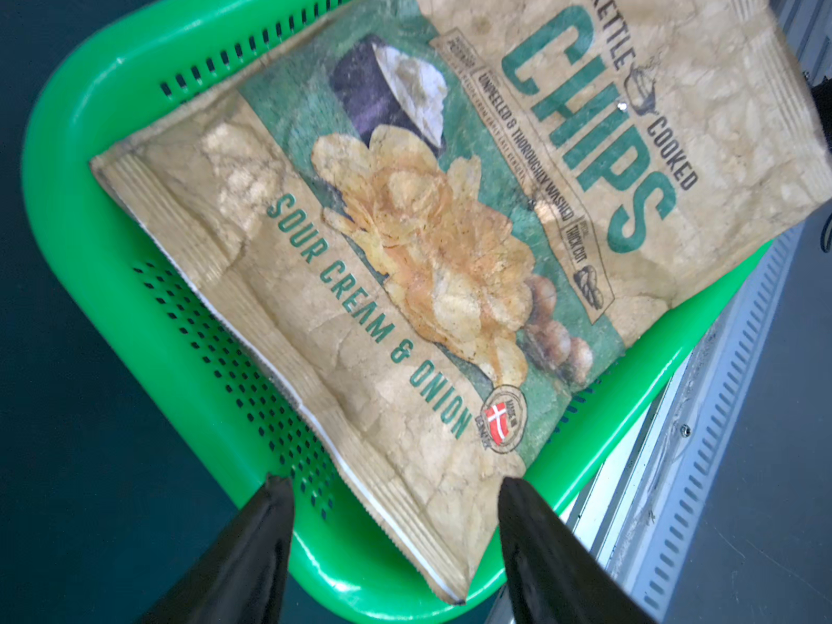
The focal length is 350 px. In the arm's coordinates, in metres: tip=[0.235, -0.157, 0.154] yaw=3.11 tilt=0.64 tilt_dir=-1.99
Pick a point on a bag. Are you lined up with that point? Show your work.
Bag: at (439, 204)
Going straight down, the gripper lands at: (362, 444)
Error right in the picture ≈ 0.033 m
Error up in the picture ≈ 0.097 m
Picture right, in the arm's axes = (cos(yaw), sin(yaw)) = (cos(3.11), sin(3.11)) = (-1.000, 0.032)
Picture up, in the arm's axes = (-sin(yaw), cos(yaw)) = (-0.032, -1.000)
Move = error right × picture right + error up × picture up = 0.033 × (-1.000, 0.032) + 0.097 × (-0.032, -1.000) = (-0.036, -0.096) m
Target = tip + move = (0.235, -0.157) + (-0.036, -0.096) = (0.199, -0.253) m
Length of the move = √((-0.036)² + (-0.096)²) = 0.103 m
Lined up (within 0.02 m)? 0.103 ≥ 0.02, so no
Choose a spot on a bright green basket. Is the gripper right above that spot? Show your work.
Bright green basket: at (186, 42)
Going straight down, the gripper lands at: (362, 444)
Error right in the picture ≈ -0.074 m
Error up in the picture ≈ 0.154 m
Picture right, in the arm's axes = (cos(yaw), sin(yaw)) = (cos(3.11), sin(3.11)) = (-1.000, 0.032)
Picture up, in the arm's axes = (-sin(yaw), cos(yaw)) = (-0.032, -1.000)
Move = error right × picture right + error up × picture up = -0.074 × (-1.000, 0.032) + 0.154 × (-0.032, -1.000) = (0.069, -0.156) m
Target = tip + move = (0.235, -0.157) + (0.069, -0.156) = (0.304, -0.313) m
Length of the move = √(0.069² + (-0.156)²) = 0.171 m
Lined up (within 0.02 m)? 0.171 ≥ 0.02, so no
